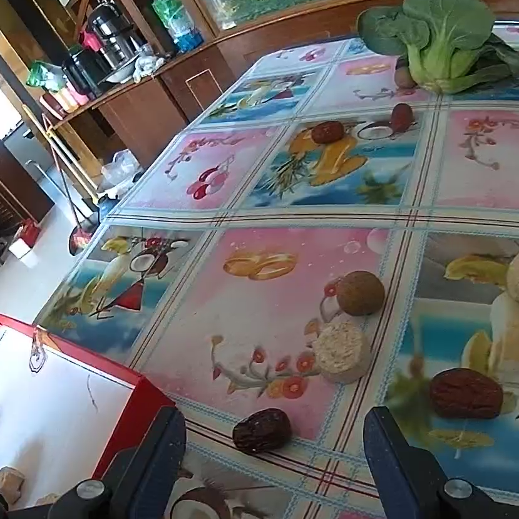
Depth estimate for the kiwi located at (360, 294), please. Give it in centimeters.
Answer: Roughly 17.6 centimeters
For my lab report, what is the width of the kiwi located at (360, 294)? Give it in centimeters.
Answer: Roughly 2.4 centimeters
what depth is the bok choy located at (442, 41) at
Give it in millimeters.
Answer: Roughly 238 millimeters
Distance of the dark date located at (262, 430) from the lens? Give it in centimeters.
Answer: Roughly 15.7 centimeters
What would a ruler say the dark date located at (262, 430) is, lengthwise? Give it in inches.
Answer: Roughly 1.0 inches
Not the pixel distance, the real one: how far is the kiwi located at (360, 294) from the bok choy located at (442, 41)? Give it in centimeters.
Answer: Roughly 24.6 centimeters
